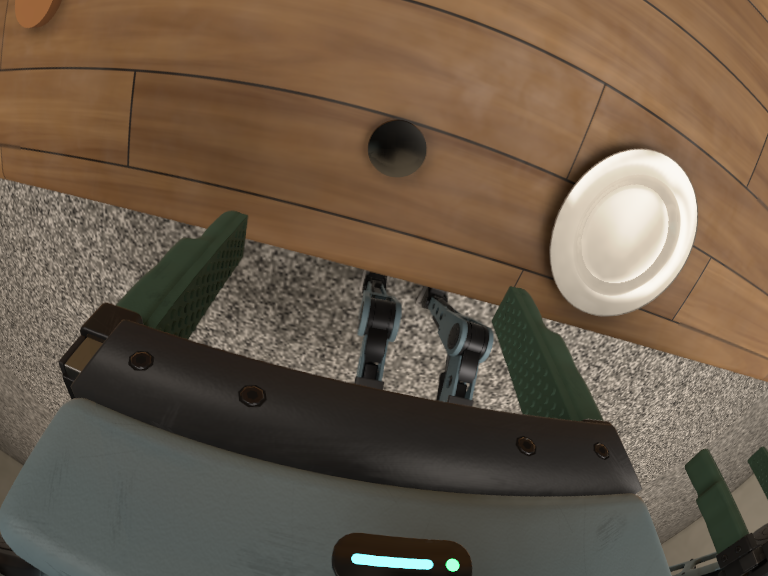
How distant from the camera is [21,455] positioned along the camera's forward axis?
278.6 cm

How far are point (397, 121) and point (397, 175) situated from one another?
4.2 cm

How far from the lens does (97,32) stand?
210 mm

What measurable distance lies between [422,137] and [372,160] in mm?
41

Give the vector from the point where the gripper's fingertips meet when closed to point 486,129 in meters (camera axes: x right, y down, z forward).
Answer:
(0.081, -0.114, 0.111)

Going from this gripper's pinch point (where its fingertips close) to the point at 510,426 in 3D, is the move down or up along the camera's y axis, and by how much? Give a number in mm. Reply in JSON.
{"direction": "down", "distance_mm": 34}

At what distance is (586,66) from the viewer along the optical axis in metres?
0.229

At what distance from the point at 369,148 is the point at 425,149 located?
42 mm

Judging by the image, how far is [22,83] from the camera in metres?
0.221

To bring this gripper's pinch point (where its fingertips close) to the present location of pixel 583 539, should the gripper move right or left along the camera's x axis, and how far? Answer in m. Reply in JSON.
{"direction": "right", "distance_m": 0.036}

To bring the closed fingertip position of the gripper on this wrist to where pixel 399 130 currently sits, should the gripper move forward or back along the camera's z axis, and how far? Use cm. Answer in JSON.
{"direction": "forward", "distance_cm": 10.8}

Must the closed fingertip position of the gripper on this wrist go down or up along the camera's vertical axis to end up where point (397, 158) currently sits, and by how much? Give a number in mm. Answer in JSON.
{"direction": "up", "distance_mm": 90}

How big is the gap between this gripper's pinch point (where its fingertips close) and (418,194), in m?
0.160

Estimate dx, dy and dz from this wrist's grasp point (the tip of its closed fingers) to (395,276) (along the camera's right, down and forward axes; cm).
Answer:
(1.3, -0.3, 18.7)

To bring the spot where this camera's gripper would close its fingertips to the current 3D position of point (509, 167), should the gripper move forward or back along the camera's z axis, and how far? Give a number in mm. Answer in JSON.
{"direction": "forward", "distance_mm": 126}

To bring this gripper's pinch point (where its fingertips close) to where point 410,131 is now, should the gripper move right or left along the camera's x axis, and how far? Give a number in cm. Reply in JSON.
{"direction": "right", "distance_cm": 2.2}

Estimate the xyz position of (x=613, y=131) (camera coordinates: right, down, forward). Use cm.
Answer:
(19.1, -13.0, 25.4)

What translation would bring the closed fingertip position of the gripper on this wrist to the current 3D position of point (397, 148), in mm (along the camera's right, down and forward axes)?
(12, -97, 115)

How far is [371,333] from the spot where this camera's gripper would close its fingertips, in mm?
686

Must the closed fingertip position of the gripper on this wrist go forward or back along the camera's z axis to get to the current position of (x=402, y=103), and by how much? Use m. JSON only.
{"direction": "forward", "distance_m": 0.104}
